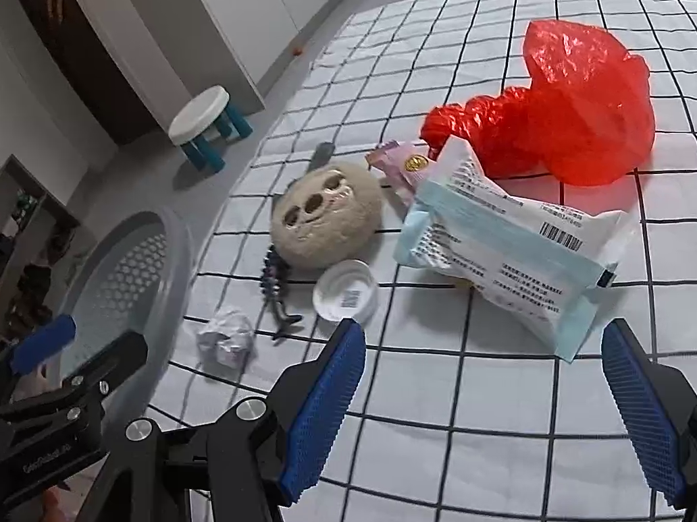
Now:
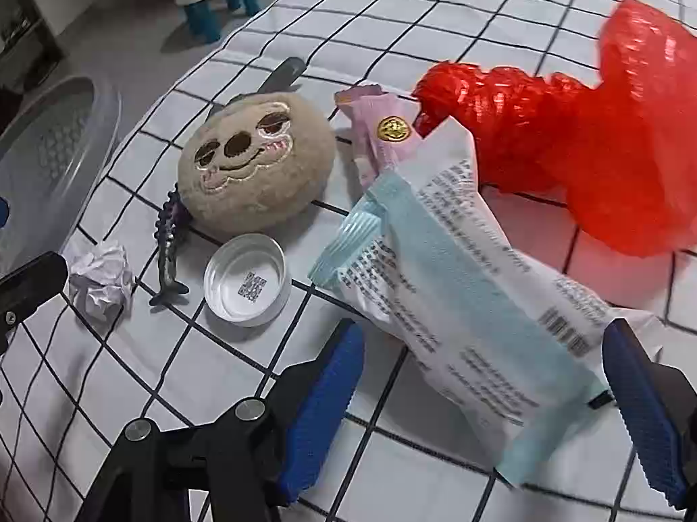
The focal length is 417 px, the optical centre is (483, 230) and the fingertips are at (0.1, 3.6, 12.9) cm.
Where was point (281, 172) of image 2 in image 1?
[351, 211]
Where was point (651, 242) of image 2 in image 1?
[612, 173]
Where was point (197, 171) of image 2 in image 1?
[288, 230]
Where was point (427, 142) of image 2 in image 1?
[441, 158]
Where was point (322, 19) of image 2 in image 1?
[329, 111]
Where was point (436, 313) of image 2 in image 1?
[476, 249]
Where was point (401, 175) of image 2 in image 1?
[431, 180]
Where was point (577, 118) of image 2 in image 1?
[528, 111]
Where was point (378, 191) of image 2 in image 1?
[421, 195]
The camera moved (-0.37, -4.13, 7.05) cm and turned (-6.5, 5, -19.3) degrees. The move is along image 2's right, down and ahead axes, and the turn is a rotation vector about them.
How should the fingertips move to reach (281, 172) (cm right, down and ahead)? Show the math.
Same point in image 1: (351, 211)
Lens distortion: large, but it has little effect on this depth
With the camera's turn undone = (351, 211) rotated by (6.5, -5, 19.3) degrees = (330, 111)
Parallax in y = 111 - 172 = -61 px
Pixels from centre = 111 - 230 = -119 px
Depth = (focal length · move down - pixels from centre · move ahead) / parallax = (417 · (-4.13) - (-119) · 7.05) / (-61) = (-1722.21 - (-838.95)) / (-61) = -883.26 / (-61) = 14.5 cm
Right of the camera ≈ -7.8 cm
Down from the camera ≈ -2.2 cm
Offset = (right, down, depth) - fingertips = (-7.8, -2.2, 14.5) - (0.1, 3.6, 12.9) = (-7.9, -5.8, 1.6) cm
Would closing now pinch that exact spot? no
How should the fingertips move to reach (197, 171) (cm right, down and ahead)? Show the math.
Same point in image 1: (288, 230)
Lens distortion: too large to triangulate
Depth ≈ 14.4 cm
Right of the camera ≈ -12.0 cm
Down from the camera ≈ -2.5 cm
Offset = (right, down, depth) - fingertips = (-12.0, -2.5, 14.4) - (0.1, 3.6, 12.9) = (-12.1, -6.1, 1.5) cm
Would closing now pinch that exact spot? no
